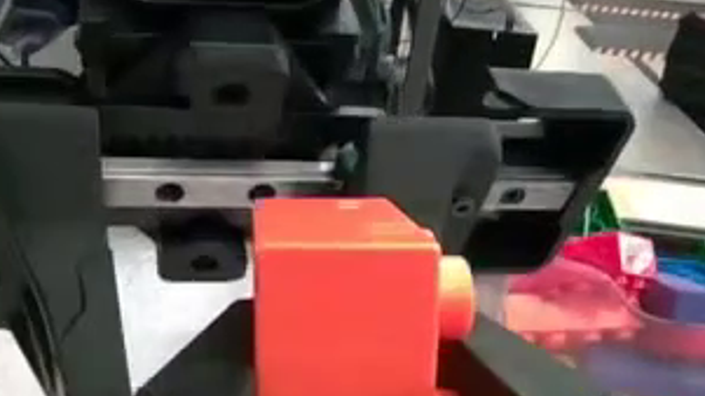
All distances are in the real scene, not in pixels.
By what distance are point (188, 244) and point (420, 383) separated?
0.302 feet

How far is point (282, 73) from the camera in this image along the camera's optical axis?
0.489ft

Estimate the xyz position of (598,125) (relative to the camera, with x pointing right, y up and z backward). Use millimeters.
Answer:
(51, 15, -168)

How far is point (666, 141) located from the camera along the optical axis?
10.477 feet

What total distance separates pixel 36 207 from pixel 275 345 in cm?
7.0

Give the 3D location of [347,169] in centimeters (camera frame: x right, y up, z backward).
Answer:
(-0.1, 0.6, -16.1)

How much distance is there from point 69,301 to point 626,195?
615 millimetres

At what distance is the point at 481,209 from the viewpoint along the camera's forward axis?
17.1cm

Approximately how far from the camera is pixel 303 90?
161 millimetres

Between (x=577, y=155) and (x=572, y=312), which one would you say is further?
(x=572, y=312)

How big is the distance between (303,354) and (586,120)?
106 millimetres

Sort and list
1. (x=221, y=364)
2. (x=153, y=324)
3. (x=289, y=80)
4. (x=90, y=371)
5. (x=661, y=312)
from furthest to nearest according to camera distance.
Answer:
(x=153, y=324) > (x=661, y=312) > (x=289, y=80) > (x=90, y=371) > (x=221, y=364)

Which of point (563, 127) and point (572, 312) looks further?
point (572, 312)

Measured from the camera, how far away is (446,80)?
229.4 centimetres

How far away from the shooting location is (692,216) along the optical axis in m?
0.658

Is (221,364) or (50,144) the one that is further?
(50,144)

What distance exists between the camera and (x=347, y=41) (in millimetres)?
166

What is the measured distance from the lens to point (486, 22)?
2.301 metres

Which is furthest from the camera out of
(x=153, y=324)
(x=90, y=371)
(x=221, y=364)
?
(x=153, y=324)

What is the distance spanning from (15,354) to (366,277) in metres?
0.371

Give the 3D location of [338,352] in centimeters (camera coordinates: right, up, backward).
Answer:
(-0.2, -1.7, -8.3)

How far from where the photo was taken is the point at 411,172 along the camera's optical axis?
0.150 metres

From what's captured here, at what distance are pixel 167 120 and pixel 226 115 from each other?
0.039 feet
